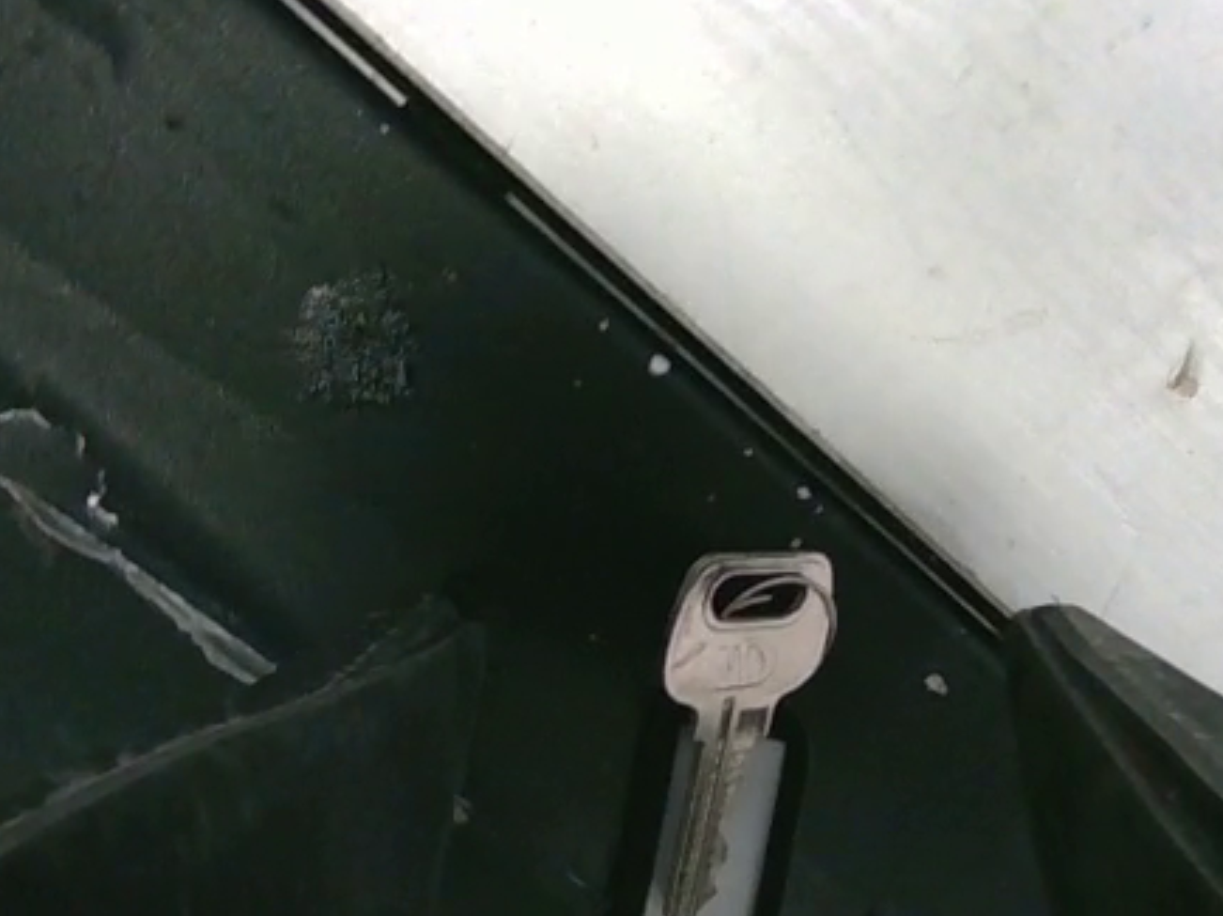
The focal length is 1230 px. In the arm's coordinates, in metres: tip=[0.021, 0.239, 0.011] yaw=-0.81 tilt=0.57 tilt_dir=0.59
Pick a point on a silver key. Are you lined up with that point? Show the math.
Silver key: at (756, 598)
Spot straight below the gripper: (732, 604)
Offset right in the picture ≈ 0.003 m
Offset up in the picture ≈ 0.000 m
Picture right, in the arm's axes = (cos(yaw), sin(yaw)) = (cos(-0.81), sin(-0.81)) = (0.689, -0.724)
Picture up, in the arm's axes = (-sin(yaw), cos(yaw)) = (0.724, 0.689)
Move = offset right · picture right + offset up · picture up = 0.003 · (0.689, -0.724) + 0.000 · (0.724, 0.689) = (0.002, -0.002) m
New position = tip + move = (0.021, 0.239) + (0.002, -0.002) = (0.023, 0.237) m
Distance to move = √(0.002² + (-0.002)²) = 0.003 m
Lined up (within 0.02 m)? 0.003 < 0.02, so yes
